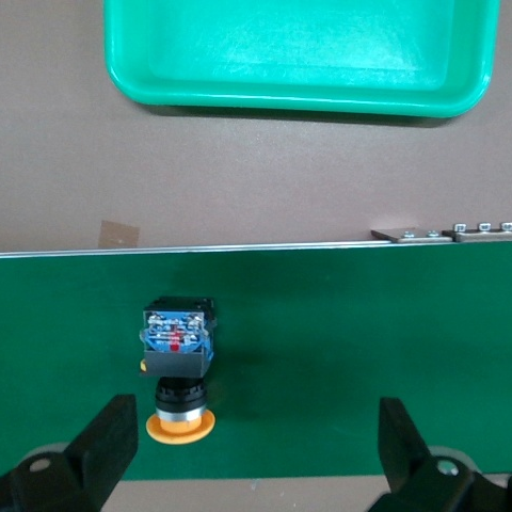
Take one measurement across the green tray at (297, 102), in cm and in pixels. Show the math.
Actual size ≈ 25.4 cm
Edges: (105, 59), (494, 59)
Size in pixels = 494 - 105 = 389 px
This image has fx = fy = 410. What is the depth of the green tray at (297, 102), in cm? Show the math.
Depth = focal length * actual size / size in pixels = 410 * 25.4 / 389 = 26.8 cm
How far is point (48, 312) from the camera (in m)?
0.247
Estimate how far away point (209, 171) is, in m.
0.303
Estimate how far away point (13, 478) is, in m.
0.100
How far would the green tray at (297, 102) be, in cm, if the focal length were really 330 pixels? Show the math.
Depth = focal length * actual size / size in pixels = 330 * 25.4 / 389 = 21.5 cm
